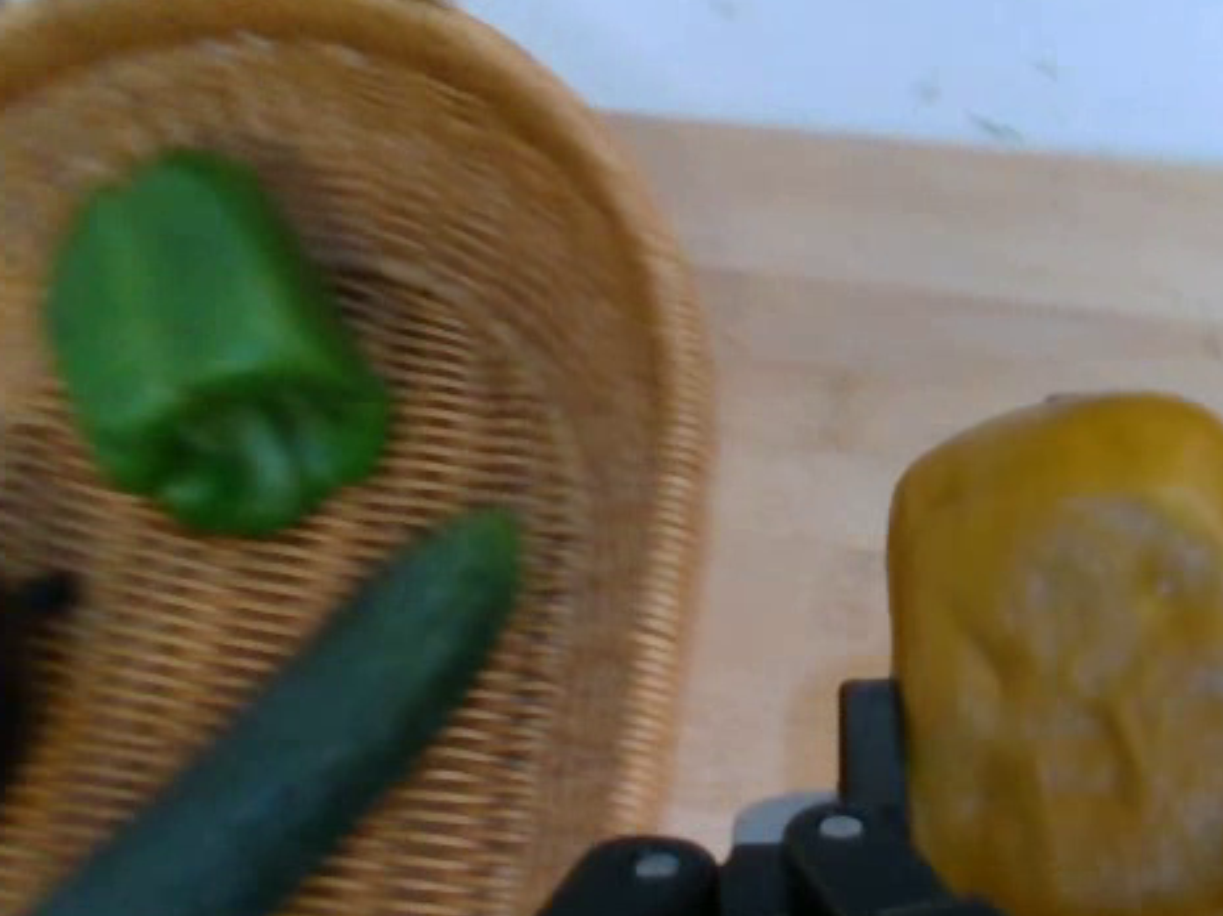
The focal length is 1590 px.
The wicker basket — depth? 404 millimeters
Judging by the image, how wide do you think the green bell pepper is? 63 millimeters
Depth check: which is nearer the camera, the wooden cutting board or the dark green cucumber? the dark green cucumber
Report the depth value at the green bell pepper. 361 millimeters
